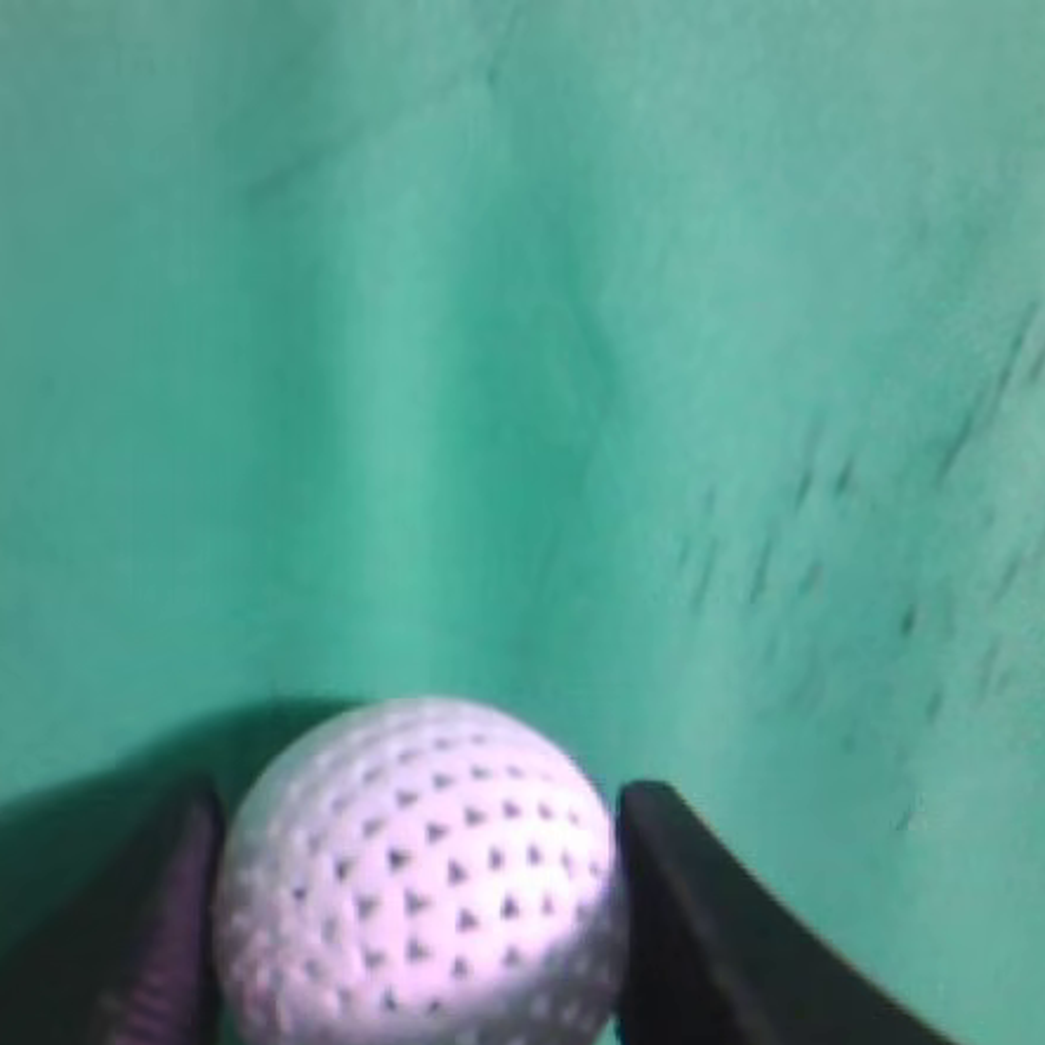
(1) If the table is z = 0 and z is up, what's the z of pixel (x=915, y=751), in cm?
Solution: 0.0
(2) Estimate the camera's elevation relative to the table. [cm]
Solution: 13.9
